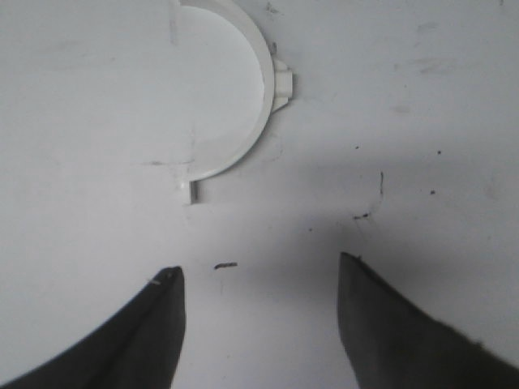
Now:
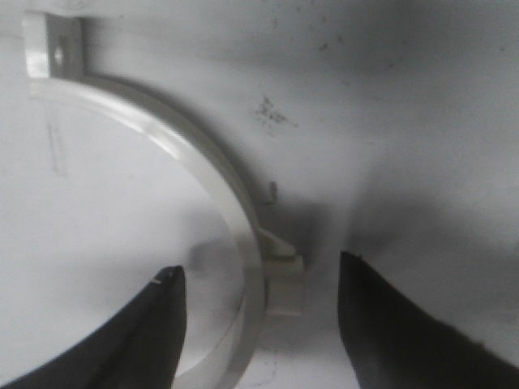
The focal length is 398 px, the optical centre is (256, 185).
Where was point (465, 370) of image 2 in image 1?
on the gripper
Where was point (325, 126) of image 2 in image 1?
[296, 14]
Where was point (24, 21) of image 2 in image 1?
out of view
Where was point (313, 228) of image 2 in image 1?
[296, 65]
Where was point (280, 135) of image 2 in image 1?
[276, 19]
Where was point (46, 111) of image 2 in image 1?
[169, 14]
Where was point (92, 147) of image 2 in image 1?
[189, 30]
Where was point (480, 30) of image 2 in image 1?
out of view
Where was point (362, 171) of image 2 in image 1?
[316, 34]
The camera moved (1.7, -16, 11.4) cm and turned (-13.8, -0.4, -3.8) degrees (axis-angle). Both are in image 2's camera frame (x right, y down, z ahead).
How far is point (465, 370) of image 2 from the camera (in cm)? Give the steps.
Same point in image 1: it moves with the camera, so can't triangulate
Estimated depth ≈ 6.4 cm
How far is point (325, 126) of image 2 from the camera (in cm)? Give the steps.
Same point in image 1: (296, 14)
Lens distortion: small
Without the rotation = (296, 14) rotated by (13.8, 0.4, 3.8) degrees = (322, -112)
Parallax in y = -112 - 126 = -238 px
Pixels from centre = -112 - 185 = -297 px
Depth = (focal length * move down - pixels from centre * move ahead) / parallax = (398 * (-16) - (-297) * 11.4) / (-238) = (-6368 - (-3385.8)) / (-238) = -2982.2 / (-238) = 12.5 cm
